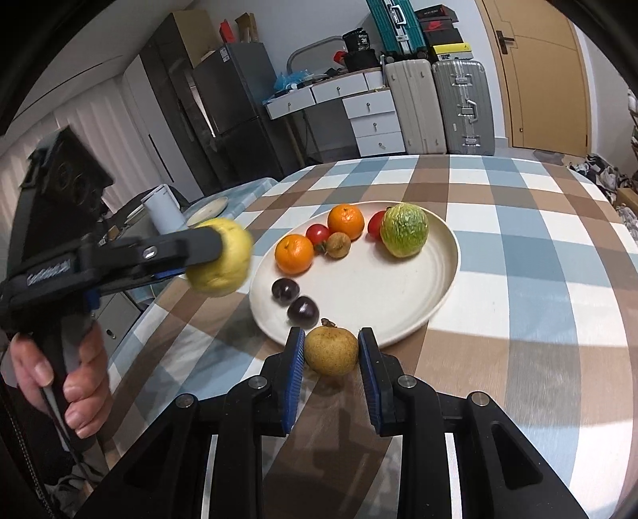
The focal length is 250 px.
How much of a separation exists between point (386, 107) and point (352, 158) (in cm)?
65.1

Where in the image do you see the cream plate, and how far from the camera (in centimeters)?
(435, 280), 19.8 centimeters

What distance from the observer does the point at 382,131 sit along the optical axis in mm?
1517

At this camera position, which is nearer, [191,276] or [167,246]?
[167,246]

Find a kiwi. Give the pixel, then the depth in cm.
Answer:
(338,244), 24.8 cm

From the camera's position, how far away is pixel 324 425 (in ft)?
0.470

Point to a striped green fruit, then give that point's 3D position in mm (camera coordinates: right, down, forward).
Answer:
(404, 234), at (66, -37, 209)

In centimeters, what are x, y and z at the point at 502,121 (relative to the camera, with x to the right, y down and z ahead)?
(149.3, -133.4, 139.5)

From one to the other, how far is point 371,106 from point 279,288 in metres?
1.700

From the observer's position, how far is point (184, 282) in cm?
35.2

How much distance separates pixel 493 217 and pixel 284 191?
0.413 meters

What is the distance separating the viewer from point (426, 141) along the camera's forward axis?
56.51 inches

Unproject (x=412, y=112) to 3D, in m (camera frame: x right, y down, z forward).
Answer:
(0.557, -1.106, 1.314)

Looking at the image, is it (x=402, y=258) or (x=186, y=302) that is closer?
(x=402, y=258)

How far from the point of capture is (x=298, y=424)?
0.148 meters

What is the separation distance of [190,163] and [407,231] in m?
3.155

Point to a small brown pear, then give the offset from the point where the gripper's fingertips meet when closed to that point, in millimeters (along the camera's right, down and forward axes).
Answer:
[331, 350], offset (0, -1, -17)

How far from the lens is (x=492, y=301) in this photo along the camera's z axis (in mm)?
168

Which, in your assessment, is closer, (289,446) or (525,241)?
(289,446)

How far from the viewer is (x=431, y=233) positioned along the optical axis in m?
0.228

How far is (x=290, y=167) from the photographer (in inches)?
83.08
